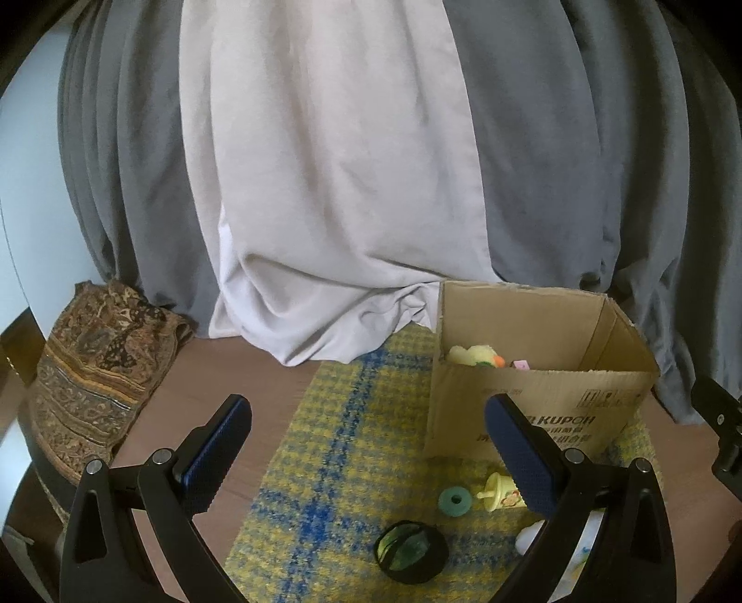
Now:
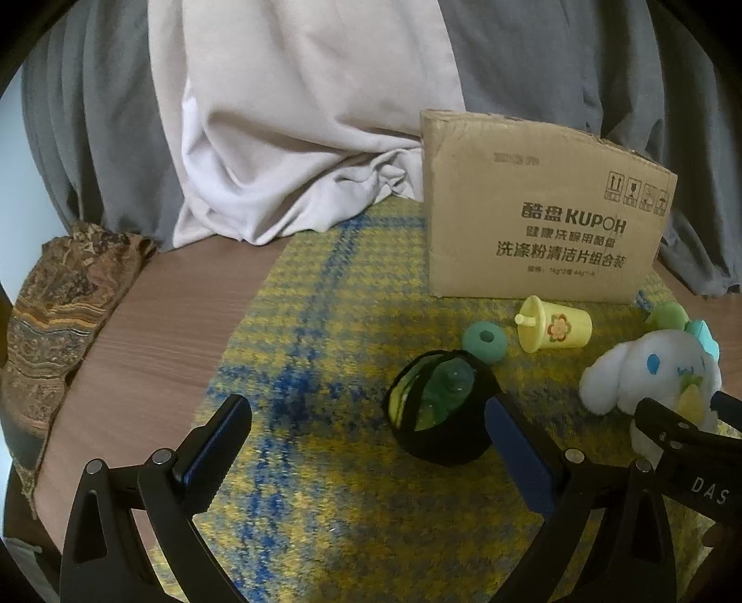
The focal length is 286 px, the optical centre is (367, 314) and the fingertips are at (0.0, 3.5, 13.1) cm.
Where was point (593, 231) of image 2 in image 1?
[562, 425]
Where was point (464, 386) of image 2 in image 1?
[421, 552]
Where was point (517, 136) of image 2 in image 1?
[504, 378]
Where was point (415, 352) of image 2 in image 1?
[404, 502]
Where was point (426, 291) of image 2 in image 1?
[422, 449]
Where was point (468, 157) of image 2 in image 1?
[460, 392]
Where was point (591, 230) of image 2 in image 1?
[561, 425]
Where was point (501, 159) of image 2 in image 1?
[489, 392]
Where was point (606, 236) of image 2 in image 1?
[574, 427]
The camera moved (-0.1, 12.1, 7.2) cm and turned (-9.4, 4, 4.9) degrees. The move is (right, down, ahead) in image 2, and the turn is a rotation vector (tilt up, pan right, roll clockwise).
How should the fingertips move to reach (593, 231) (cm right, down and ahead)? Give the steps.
Same point in image 1: (562, 425)
Lens distortion: too large to triangulate
Depth ≈ 16.8 cm
Right of the camera ≈ 18.2 cm
Down from the camera ≈ -6.7 cm
Offset = (right, down, depth) − fingertips = (18.2, -6.7, 16.8) − (0.0, 3.5, 13.1) = (18.2, -10.2, 3.7) cm
Would closing now pinch that exact spot? no
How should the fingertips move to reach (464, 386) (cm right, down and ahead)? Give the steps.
Same point in image 1: (421, 552)
Lens distortion: too large to triangulate
Depth ≈ 12.1 cm
Right of the camera ≈ 4.4 cm
Down from the camera ≈ 3.3 cm
Offset = (right, down, depth) − fingertips = (4.4, 3.3, 12.1) − (0.0, 3.5, 13.1) = (4.4, -0.2, -1.0) cm
Would closing now pinch that exact spot? maybe
